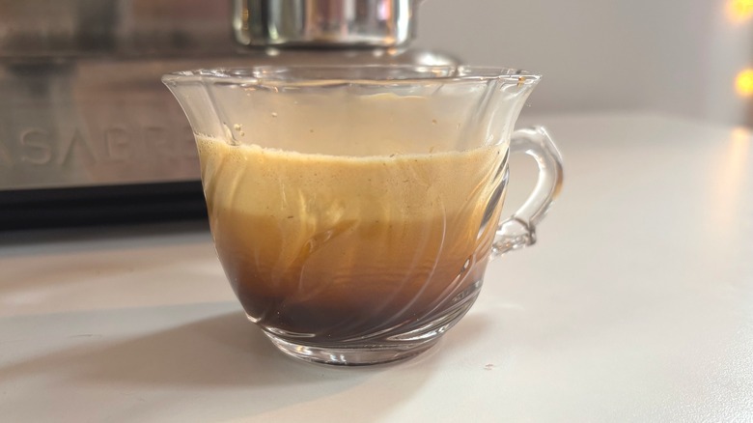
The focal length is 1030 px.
[request] Say the depth of the cup base @ x=383, y=342. Tell me briefly.
[reply] Depth: 19.7 cm.
[request] I'm wondering how far the glass rim @ x=353, y=73 is from the clear glass cup @ x=363, y=196. Tell me briefly.
[reply] Looks like 7.2 cm.
[request] Let me know the length of the cup base @ x=383, y=342. Tell me briefly.
[reply] Best guess, 3.8 cm.
[request] open gripper how much for the clear glass cup @ x=363, y=196? Tell me briefly.
[reply] About 6.4 cm across.
[request] need width of the cup handle @ x=540, y=194
Tell me briefly.
[reply] Maybe 1.4 cm.
[request] Longest side of the glass rim @ x=353, y=73 — how long? Answer in a sentence.
[reply] I make the glass rim @ x=353, y=73 about 8.6 cm.
